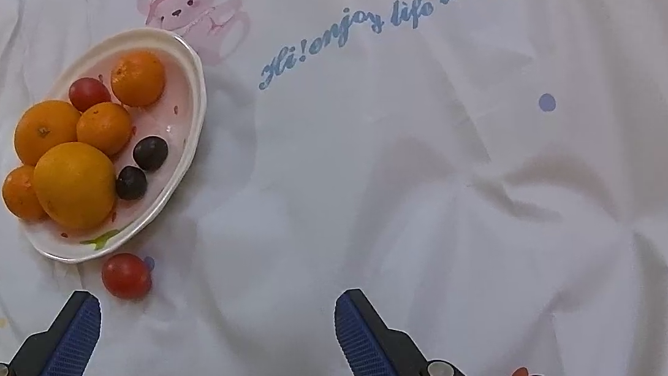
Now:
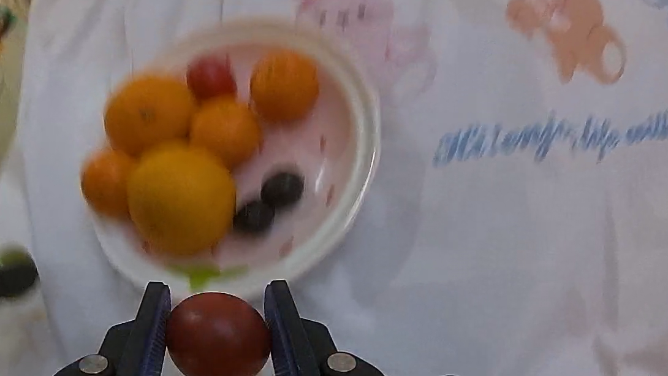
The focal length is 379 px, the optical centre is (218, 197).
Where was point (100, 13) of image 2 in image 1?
[5, 74]
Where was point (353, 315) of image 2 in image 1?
[220, 226]
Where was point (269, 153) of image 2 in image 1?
[141, 132]
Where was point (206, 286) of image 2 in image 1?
[106, 244]
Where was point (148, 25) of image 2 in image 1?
[41, 72]
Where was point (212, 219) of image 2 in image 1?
[97, 188]
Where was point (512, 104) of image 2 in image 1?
[314, 19]
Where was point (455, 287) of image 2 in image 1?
[295, 173]
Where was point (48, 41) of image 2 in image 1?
out of view
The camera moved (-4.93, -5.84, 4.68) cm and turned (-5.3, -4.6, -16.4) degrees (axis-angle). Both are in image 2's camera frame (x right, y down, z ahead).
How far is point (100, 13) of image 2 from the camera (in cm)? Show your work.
Match in image 1: (5, 74)
Lens distortion: too large to triangulate
Estimated depth: about 35.4 cm
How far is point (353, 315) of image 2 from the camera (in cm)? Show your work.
Match in image 1: (220, 226)
Lens distortion: too large to triangulate
Estimated depth: about 17.1 cm
